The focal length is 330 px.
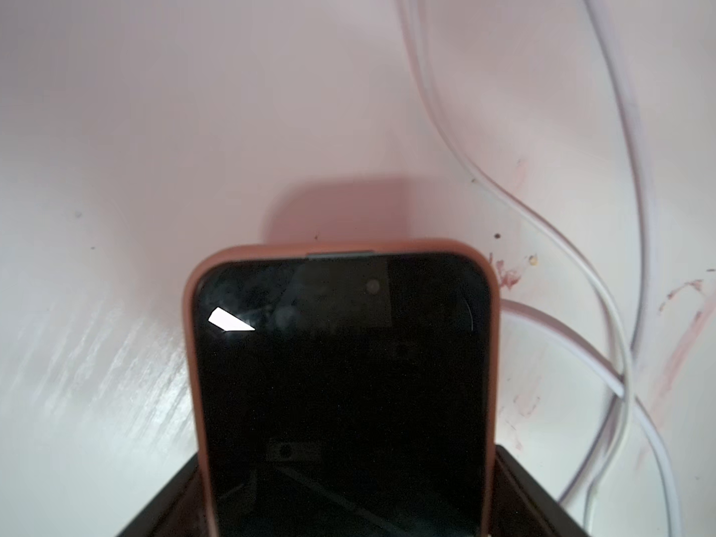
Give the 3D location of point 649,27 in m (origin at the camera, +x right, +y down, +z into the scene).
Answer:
(0.103, -0.079, 0.122)

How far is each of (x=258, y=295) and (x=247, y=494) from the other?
0.05 m

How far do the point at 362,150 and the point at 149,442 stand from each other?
117mm

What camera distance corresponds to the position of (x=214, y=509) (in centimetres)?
8.1

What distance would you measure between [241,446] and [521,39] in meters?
0.14

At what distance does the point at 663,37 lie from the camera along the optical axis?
0.12m

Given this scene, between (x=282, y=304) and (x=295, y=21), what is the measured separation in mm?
87

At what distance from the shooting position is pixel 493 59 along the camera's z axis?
0.12 metres

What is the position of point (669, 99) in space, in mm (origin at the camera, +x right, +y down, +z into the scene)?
(112, -57, 125)

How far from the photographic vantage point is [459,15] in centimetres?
11.3

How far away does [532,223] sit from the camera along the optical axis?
0.399ft

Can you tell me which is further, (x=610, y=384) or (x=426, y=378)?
(x=610, y=384)

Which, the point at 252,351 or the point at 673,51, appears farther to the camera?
the point at 673,51

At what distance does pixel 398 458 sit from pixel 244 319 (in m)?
0.05

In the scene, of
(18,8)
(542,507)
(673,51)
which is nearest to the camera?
(542,507)

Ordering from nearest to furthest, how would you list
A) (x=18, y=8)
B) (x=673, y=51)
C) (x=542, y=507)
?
(x=542, y=507)
(x=18, y=8)
(x=673, y=51)

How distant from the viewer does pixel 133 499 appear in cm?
11.3

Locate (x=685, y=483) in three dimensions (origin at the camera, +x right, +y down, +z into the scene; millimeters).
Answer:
(133, 82, 139)

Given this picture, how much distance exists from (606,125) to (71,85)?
177mm

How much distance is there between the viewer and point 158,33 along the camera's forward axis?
10.2 centimetres

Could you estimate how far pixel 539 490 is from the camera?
0.246ft

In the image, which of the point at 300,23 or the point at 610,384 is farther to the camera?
the point at 610,384

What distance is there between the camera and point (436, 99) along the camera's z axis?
11.4 centimetres
